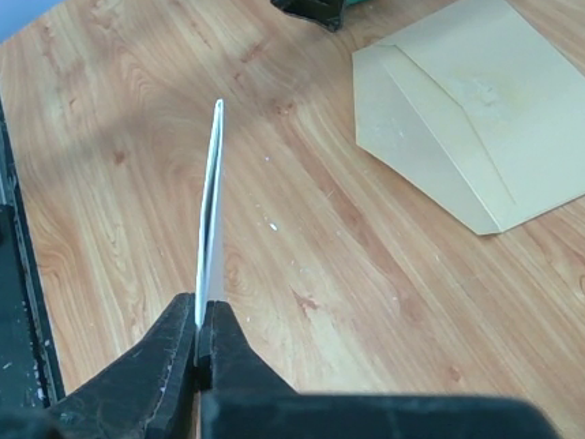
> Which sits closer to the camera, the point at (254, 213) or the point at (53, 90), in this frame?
the point at (254, 213)
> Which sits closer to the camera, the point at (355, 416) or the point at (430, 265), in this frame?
the point at (355, 416)
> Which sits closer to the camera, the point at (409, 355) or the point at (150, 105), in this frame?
the point at (409, 355)
